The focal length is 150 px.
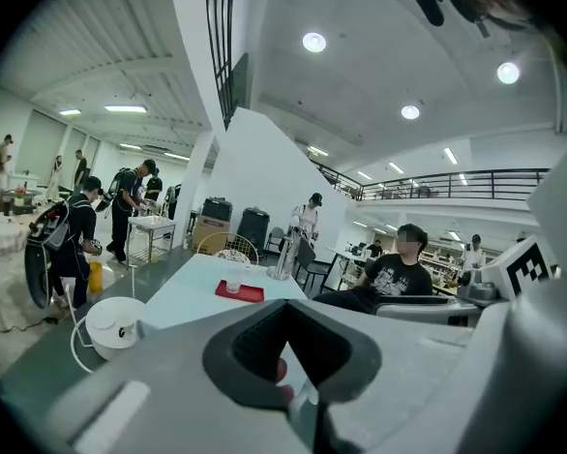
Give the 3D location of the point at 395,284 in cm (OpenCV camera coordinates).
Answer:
(82.1, 42.1, 88.2)

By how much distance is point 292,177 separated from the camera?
12.120ft

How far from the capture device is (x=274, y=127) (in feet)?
11.303

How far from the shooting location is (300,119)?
563.9 cm

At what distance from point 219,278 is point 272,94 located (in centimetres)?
660.3

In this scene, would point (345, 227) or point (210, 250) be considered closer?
point (210, 250)

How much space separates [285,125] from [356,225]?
5720 millimetres

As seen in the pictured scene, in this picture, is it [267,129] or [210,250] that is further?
[267,129]

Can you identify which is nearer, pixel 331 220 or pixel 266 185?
pixel 266 185

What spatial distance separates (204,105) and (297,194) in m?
2.777

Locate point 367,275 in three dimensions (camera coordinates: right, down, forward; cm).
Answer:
(73.4, 42.6, 114.9)

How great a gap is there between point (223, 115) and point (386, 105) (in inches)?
188.33

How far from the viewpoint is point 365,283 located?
111.1 cm

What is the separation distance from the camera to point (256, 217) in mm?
2888

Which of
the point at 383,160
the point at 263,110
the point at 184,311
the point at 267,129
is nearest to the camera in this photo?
the point at 184,311

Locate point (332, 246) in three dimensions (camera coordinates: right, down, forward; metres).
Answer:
(1.446, 0.575, 4.191)

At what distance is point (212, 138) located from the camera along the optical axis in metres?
2.488

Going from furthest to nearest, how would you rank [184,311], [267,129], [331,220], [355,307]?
[331,220], [267,129], [355,307], [184,311]

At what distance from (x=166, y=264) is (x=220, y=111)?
114.05 inches

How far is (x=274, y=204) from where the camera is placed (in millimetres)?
3620

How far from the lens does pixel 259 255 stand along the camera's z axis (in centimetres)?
298.0

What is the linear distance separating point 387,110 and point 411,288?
543.9cm

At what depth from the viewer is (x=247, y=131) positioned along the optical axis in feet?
10.799
